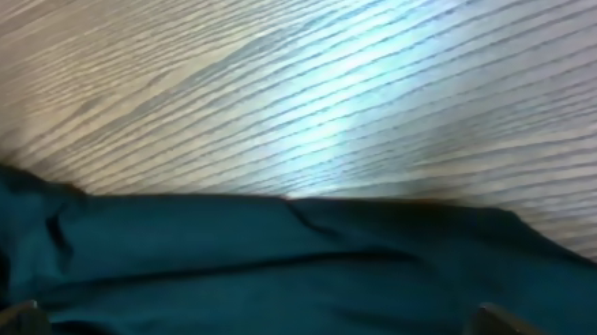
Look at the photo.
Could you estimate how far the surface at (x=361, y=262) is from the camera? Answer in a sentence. I'd estimate 33.5 cm.
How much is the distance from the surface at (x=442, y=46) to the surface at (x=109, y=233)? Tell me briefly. Close to 30.1 cm.
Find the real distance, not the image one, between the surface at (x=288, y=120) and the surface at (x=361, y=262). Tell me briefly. Approximately 11.9 cm.
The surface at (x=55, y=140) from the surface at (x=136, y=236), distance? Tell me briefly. Close to 11.8 cm.
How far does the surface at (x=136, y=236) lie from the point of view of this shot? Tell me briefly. Roughly 37.0 cm from the viewpoint.
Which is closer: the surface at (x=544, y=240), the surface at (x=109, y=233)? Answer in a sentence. Pretty sure it's the surface at (x=544, y=240).
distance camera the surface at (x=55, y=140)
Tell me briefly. Close to 38.2 cm.
